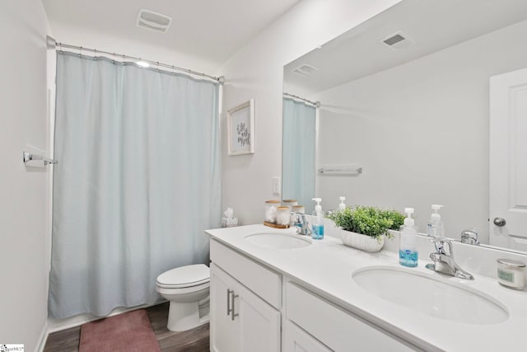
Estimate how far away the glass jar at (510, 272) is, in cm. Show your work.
Endpoints: (511, 259), (511, 288)
Actual span ≈ 9.3 cm
Span in pixels = 288 - 259 = 29 px
Focal length ≈ 250 px
Distance = focal length * actual span / span in pixels = 250 * 9.3 / 29 = 80.2 cm
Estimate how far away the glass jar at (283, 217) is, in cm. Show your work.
Endpoints: (285, 206), (285, 227)
Actual span ≈ 14.1 cm
Span in pixels = 227 - 206 = 21 px
Distance = focal length * actual span / span in pixels = 250 * 14.1 / 21 = 167.9 cm
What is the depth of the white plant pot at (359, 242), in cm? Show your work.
Endpoints: (340, 238), (384, 244)
Actual span ≈ 20.6 cm
Span in pixels = sqrt((384 - 340)^2 + (244 - 238)^2) = 44 px
Distance = focal length * actual span / span in pixels = 250 * 20.6 / 44 = 117.0 cm
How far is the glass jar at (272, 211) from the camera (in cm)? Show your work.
Endpoints: (272, 199), (271, 223)
Actual span ≈ 16.7 cm
Span in pixels = sqrt((272 - 271)^2 + (223 - 199)^2) = 24 px
Distance = focal length * actual span / span in pixels = 250 * 16.7 / 24 = 174.0 cm
